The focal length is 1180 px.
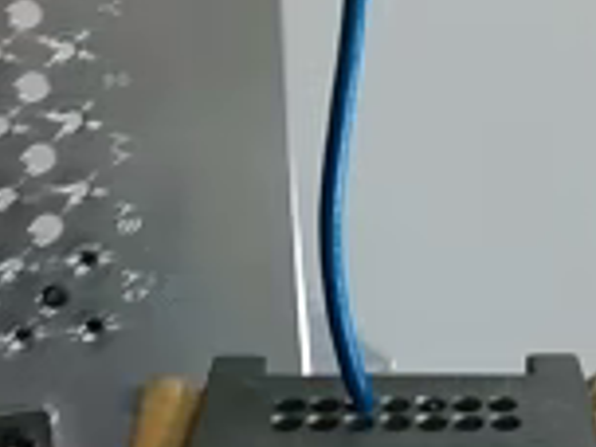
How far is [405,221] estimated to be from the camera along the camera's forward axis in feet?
1.27

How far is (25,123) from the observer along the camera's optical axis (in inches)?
13.36

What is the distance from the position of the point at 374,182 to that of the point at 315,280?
0.04 m

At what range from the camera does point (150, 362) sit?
13.88 inches

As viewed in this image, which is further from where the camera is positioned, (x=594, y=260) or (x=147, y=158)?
(x=594, y=260)

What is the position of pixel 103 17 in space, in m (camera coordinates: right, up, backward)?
(-0.055, 0.058, -0.341)

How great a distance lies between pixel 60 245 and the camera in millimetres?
344

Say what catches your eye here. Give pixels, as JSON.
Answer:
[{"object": "blue cable", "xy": [343, 139]}, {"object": "black connector", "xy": [394, 441]}]

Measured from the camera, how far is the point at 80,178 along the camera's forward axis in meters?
0.34

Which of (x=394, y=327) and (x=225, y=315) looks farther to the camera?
(x=394, y=327)

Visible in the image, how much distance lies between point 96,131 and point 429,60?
0.11m

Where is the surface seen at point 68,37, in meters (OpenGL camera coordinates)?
(-0.064, 0.052, -0.340)

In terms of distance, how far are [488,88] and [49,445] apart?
0.584 ft

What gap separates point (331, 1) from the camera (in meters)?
0.37

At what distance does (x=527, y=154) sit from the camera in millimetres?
395

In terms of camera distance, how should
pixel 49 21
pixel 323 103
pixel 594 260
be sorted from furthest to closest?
pixel 594 260, pixel 323 103, pixel 49 21

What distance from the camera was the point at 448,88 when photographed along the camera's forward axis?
15.17 inches

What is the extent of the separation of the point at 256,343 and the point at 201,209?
0.144 feet
